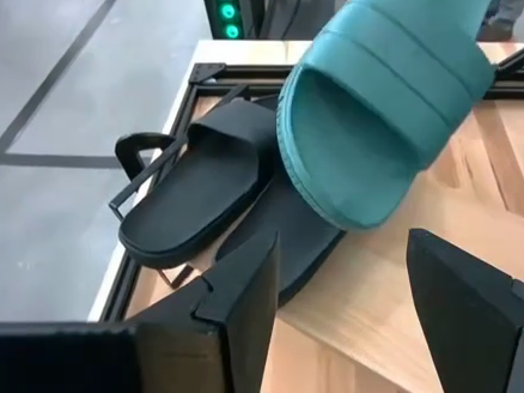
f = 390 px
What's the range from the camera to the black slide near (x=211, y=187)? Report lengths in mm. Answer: 365 mm.
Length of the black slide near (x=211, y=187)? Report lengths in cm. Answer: 18.4 cm.
